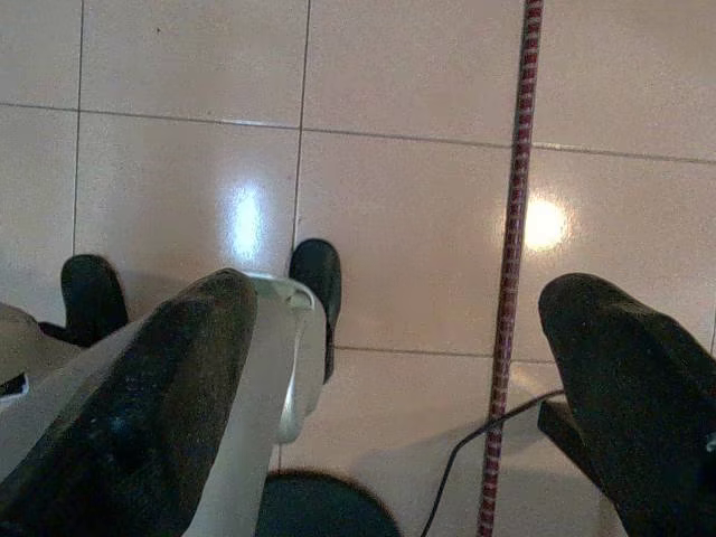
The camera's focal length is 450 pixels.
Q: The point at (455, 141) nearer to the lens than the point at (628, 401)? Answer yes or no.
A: no
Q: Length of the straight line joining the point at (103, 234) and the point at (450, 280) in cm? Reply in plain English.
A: A straight line from the point at (103, 234) to the point at (450, 280) would be 47.4 centimetres long.
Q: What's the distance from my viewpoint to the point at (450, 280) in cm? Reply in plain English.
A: In this image, the depth of the point at (450, 280) is roughly 62.4 centimetres.
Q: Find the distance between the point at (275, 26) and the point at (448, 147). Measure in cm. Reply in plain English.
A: distance from the point at (275, 26) to the point at (448, 147) is roughly 27.9 centimetres
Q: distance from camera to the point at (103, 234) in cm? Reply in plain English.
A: Along the camera's viewing axis, the point at (103, 234) is 60.1 centimetres out.
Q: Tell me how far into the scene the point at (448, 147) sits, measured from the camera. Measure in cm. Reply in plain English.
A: The range from the camera to the point at (448, 147) is 61.1 centimetres.
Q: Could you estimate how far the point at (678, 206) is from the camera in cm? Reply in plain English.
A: The scene depth at the point at (678, 206) is 63.5 centimetres.
